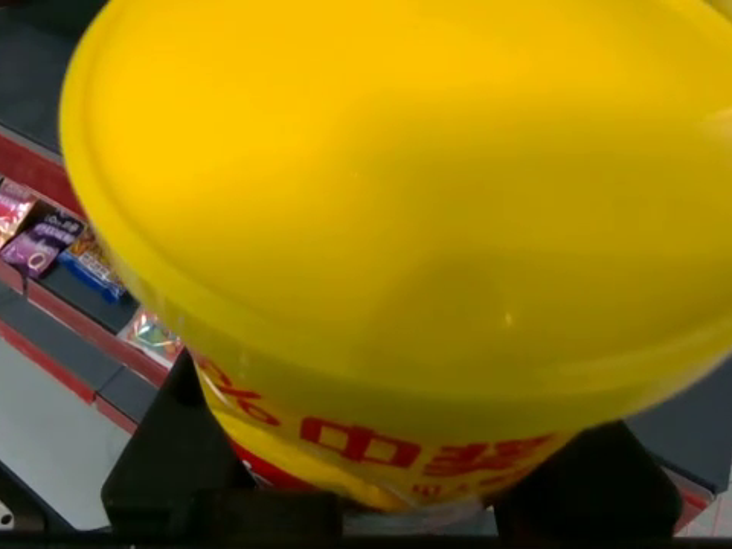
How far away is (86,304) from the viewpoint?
2.617 ft

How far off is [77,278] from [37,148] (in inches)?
19.29

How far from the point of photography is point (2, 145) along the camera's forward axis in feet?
1.371

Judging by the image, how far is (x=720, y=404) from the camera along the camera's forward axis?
0.920ft

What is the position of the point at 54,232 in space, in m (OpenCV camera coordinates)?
(-0.574, -0.077, 0.871)

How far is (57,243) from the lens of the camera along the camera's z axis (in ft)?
2.811

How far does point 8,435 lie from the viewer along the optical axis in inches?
44.96

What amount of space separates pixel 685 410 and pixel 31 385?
1.398 meters

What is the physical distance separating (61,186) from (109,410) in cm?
90.0

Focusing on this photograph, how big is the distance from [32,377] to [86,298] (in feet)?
2.001

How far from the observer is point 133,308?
0.786 metres

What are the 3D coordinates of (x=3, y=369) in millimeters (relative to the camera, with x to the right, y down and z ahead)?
(-951, 252, 1227)

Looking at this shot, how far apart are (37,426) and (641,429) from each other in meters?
1.324

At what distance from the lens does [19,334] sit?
1.202 m

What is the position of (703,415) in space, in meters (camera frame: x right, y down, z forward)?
(0.174, 0.073, 0.276)

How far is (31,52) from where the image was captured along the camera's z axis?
19.98 inches

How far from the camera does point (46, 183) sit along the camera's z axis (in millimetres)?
402
